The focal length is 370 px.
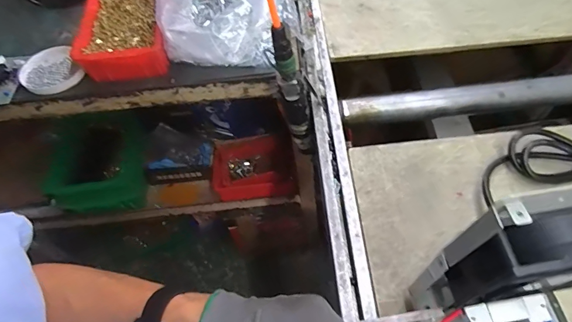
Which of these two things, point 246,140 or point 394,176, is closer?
point 394,176

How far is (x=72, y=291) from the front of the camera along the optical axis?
0.364 m

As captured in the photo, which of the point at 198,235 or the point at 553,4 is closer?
the point at 553,4

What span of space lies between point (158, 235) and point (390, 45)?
1016 mm

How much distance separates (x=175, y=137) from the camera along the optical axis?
964 mm

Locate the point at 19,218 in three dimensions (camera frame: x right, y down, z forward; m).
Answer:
(-0.259, 0.055, 0.381)

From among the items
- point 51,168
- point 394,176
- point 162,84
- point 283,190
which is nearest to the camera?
point 394,176

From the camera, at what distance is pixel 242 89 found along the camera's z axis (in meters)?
0.621

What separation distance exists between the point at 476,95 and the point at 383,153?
20.7 centimetres

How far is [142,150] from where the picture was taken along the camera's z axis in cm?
96.7

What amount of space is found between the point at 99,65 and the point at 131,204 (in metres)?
0.459

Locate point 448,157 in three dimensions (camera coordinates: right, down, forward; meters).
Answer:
(0.230, -0.006, 0.509)

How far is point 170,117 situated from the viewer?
1055mm

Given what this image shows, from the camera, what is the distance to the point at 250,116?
38.77 inches

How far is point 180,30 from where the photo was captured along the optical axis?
587mm

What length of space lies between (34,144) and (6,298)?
837 mm

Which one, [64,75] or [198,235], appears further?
[198,235]

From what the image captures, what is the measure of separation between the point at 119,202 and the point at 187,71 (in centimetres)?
47.4

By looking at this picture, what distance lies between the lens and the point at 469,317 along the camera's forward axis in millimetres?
344

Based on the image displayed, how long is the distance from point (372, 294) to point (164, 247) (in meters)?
1.002

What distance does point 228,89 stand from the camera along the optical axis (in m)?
0.619

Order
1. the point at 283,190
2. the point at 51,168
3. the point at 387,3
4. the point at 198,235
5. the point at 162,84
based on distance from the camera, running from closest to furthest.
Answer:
the point at 162,84, the point at 387,3, the point at 283,190, the point at 51,168, the point at 198,235

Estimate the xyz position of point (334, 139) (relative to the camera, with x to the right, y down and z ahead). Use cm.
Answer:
(7.3, -3.3, 54.5)
